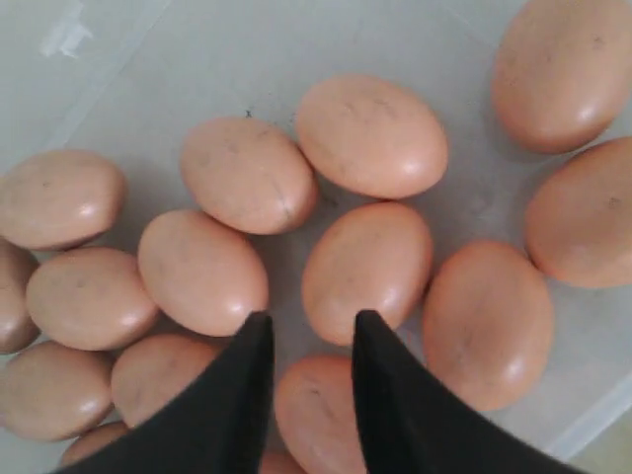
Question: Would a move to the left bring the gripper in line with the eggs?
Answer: No

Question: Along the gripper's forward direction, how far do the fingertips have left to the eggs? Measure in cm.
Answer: 6.1 cm

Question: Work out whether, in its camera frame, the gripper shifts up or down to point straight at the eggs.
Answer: Up

